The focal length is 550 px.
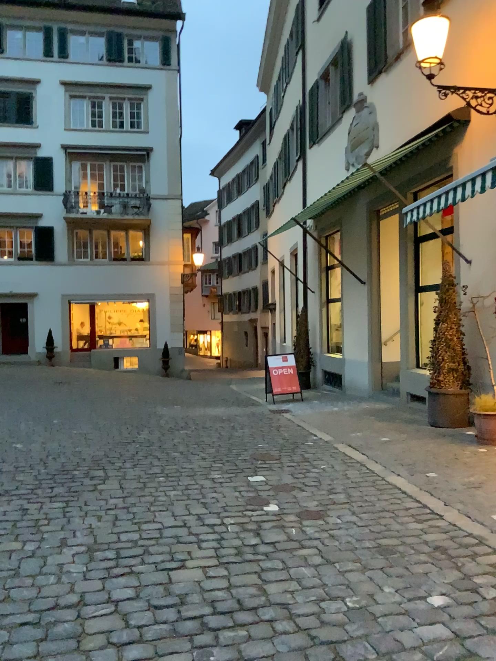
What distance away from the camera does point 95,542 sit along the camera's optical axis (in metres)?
3.37

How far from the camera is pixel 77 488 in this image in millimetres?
4469

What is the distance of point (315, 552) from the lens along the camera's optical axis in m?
3.24

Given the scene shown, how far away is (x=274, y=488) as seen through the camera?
4.57 meters

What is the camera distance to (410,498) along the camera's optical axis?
4227 millimetres

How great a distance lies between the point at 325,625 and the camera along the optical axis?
2459mm

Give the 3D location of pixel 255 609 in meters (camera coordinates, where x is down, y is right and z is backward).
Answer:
(1.36, 0.04, -2.60)

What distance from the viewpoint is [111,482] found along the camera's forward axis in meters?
4.62

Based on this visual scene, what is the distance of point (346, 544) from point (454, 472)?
1.92 m

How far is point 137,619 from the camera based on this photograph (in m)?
2.49

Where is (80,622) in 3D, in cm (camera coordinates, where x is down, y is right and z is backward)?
(135, -75, -246)

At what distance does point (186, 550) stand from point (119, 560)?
1.31 feet

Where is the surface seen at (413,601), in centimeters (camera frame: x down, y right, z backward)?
(135, 81, -266)

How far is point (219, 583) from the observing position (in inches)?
112
